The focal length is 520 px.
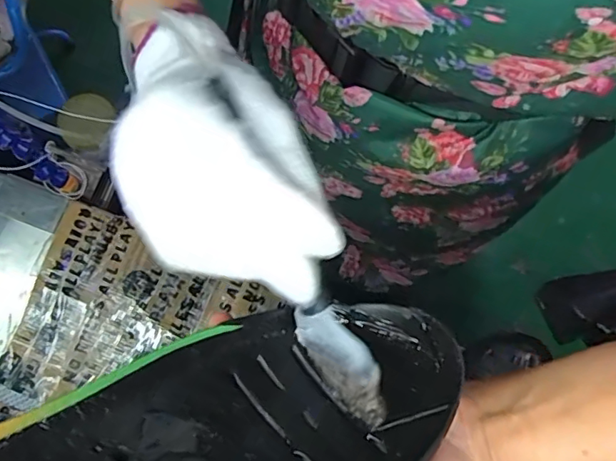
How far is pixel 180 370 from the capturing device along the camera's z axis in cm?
23.1

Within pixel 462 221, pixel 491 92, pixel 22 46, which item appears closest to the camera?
pixel 491 92

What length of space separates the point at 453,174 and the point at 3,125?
0.42 m

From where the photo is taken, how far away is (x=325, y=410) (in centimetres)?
24.6

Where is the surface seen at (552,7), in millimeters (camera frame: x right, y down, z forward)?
(84, -79, 192)

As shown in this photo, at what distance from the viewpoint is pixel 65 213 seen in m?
0.57

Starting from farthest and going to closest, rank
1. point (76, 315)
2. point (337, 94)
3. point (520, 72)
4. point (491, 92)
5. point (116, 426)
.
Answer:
point (76, 315) > point (337, 94) > point (491, 92) > point (520, 72) > point (116, 426)

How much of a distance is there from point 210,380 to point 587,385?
0.570ft

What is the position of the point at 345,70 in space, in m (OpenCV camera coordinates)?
(0.023, -0.104, 0.336)

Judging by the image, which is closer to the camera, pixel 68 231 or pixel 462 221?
pixel 462 221

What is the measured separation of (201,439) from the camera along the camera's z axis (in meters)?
0.21

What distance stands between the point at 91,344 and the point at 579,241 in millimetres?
1260

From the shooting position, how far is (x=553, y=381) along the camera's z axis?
0.27m

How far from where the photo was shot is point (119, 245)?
0.57m

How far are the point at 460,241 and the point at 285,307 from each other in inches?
12.75

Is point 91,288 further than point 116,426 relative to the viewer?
Yes

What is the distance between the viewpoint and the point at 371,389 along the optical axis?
0.24 m

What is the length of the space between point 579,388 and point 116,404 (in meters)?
0.21

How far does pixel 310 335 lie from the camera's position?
0.26 metres

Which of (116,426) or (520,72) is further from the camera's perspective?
(520,72)

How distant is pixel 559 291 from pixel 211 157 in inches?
9.03

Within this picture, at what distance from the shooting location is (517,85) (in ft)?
0.88

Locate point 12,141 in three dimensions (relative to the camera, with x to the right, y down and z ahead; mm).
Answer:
(-303, -91, 490)
